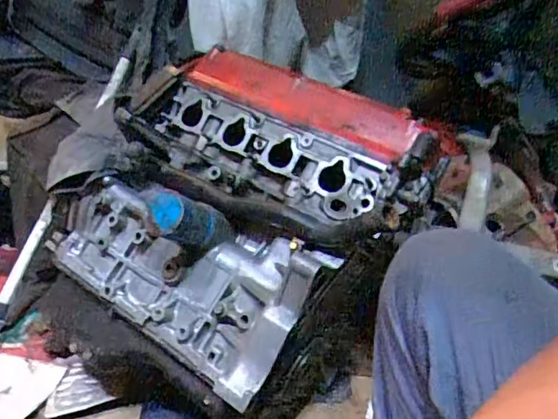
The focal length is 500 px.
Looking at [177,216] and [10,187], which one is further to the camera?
[10,187]

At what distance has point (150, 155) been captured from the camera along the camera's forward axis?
0.821 metres

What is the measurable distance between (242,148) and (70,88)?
1.789ft

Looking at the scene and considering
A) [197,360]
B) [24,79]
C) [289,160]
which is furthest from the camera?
[24,79]

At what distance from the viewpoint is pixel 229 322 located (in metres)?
0.696

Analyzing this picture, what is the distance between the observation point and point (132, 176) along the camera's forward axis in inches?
32.02

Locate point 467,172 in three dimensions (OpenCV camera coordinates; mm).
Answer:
(389, -76, 1039)

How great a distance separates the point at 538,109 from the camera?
3.333 feet

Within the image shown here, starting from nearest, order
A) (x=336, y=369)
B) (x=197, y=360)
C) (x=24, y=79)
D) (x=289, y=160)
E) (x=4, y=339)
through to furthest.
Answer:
(x=197, y=360)
(x=289, y=160)
(x=336, y=369)
(x=4, y=339)
(x=24, y=79)

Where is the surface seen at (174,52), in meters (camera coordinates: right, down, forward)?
(-0.220, -0.330, 1.059)

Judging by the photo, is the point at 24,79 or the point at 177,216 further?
the point at 24,79

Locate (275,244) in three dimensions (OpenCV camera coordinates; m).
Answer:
(-0.006, 0.051, 0.740)

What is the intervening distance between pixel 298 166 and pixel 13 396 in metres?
0.656

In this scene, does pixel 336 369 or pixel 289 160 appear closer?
pixel 289 160

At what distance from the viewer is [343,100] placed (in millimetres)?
784

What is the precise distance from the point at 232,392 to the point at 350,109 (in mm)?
433

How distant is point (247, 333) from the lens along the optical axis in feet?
2.202

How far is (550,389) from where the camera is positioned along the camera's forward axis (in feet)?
1.084

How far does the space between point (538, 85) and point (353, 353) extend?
63.2cm

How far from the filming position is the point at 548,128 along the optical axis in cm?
106.5

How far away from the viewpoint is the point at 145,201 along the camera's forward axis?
0.800 metres

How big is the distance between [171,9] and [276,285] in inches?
22.35

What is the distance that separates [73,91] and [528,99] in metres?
0.957
